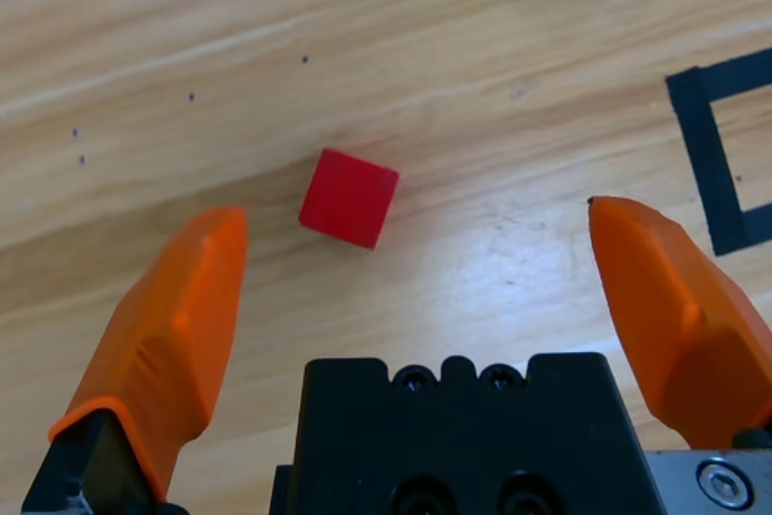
Which side of the black tape square, right or left in the image, would need padding to protect it from a sideways knock against the red cube at [349, 194]?
Answer: left
In a horizontally flipped copy of this photo, is the red cube at [349, 194] to the right or left of the black tape square?
Answer: right
